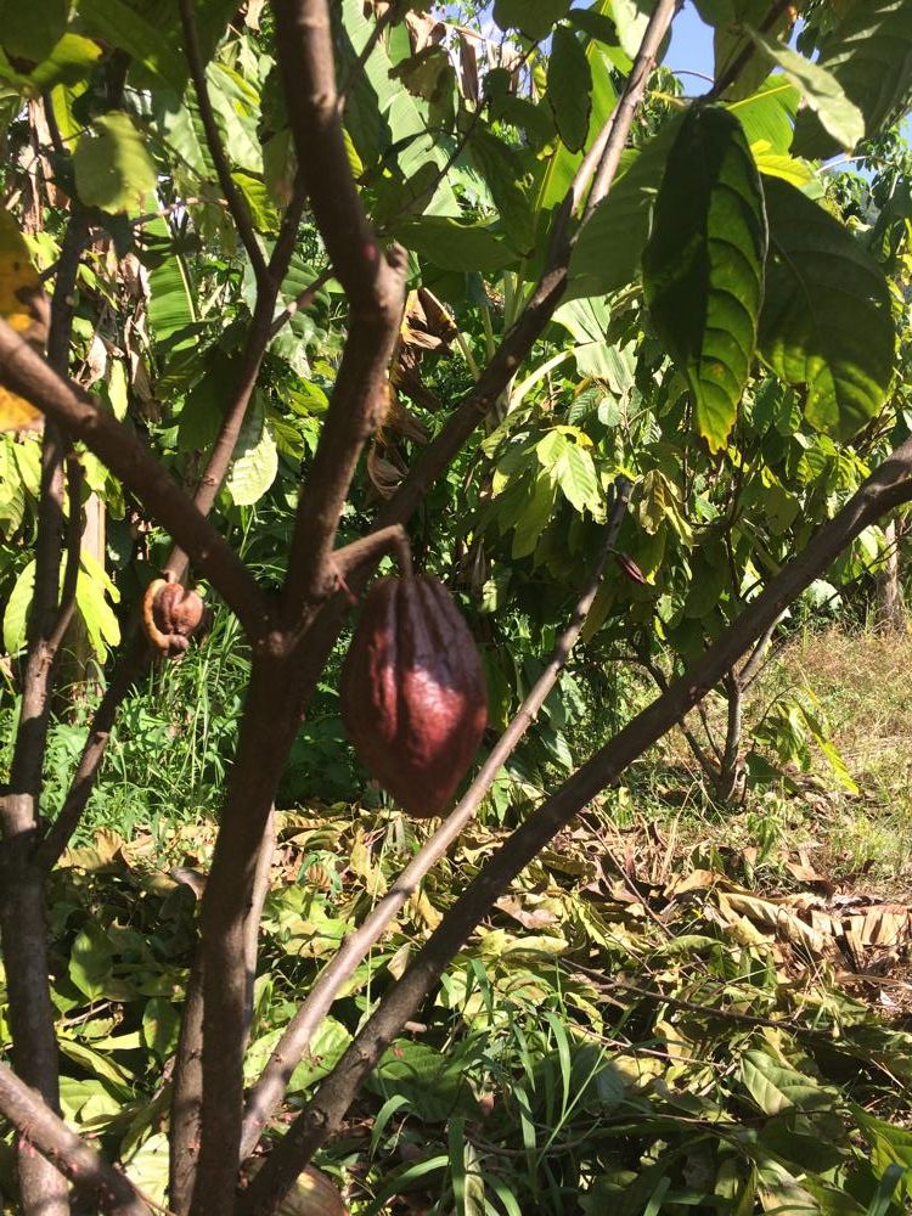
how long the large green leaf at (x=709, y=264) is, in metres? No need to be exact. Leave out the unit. 0.2
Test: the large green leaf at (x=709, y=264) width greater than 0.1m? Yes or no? No
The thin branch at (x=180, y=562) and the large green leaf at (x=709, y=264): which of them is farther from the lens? thin branch
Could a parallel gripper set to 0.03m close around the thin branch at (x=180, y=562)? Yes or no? Yes
